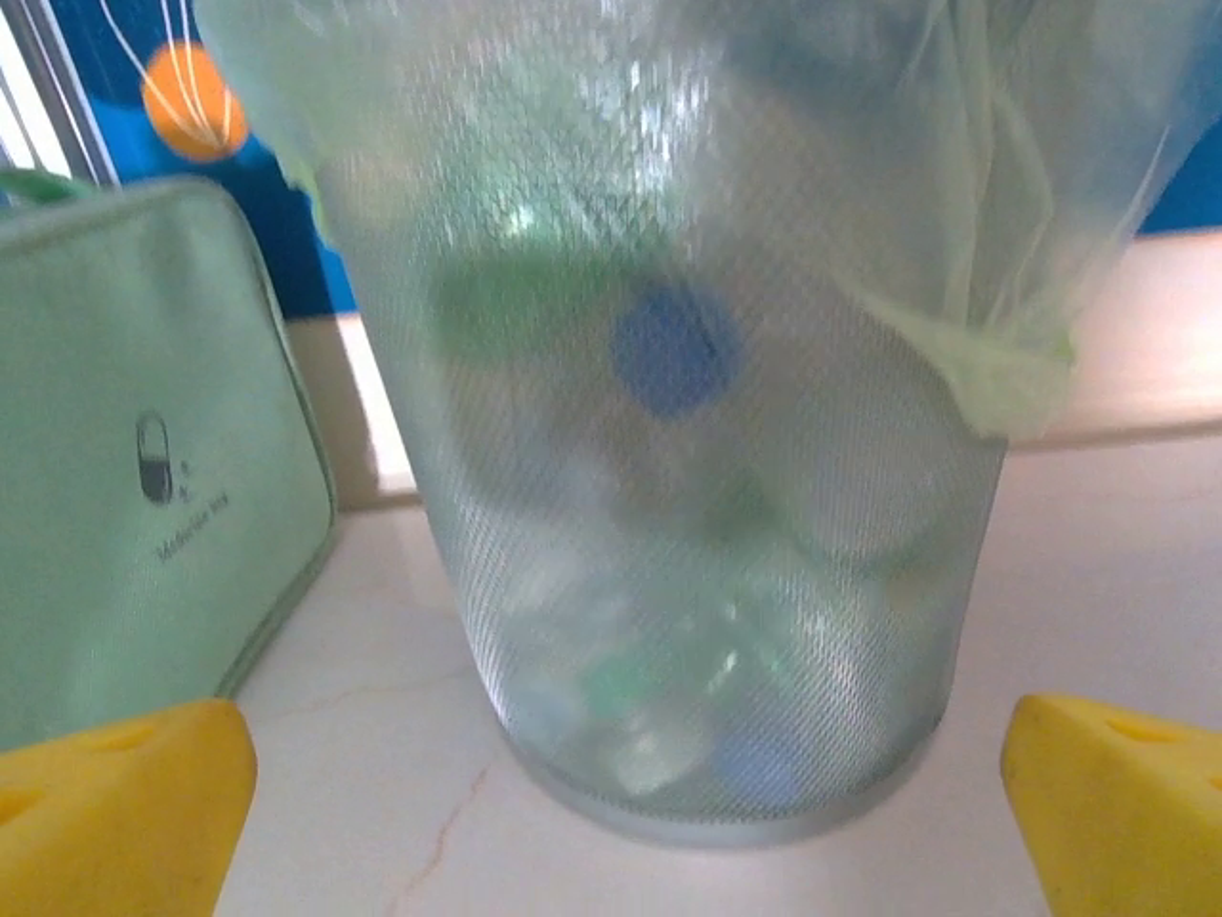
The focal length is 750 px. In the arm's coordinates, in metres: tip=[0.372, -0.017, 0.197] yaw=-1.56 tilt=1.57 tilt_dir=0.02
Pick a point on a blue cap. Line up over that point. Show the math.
Blue cap: pixel (671, 352)
Where the gripper would land: below the image
Offset right in the image ≈ 0.013 m
Offset up in the image ≈ 0.119 m
Image right, in the arm's axes = (cos(yaw), sin(yaw)) = (cos(-1.56), sin(-1.56)) = (0.011, -1.000)
Image up, in the arm's axes = (-sin(yaw), cos(yaw)) = (1.000, 0.011)
Move = offset right × image right + offset up × image up = 0.013 × (0.011, -1.000) + 0.119 × (1.000, 0.011) = (0.119, -0.012) m
New position = tip + move = (0.372, -0.017) + (0.119, -0.012) = (0.491, -0.029) m
Length of the move = √(0.119² + (-0.012)²) = 0.120 m
Lined up before moving (within 0.02 m)? 0.120 ≥ 0.02, so no
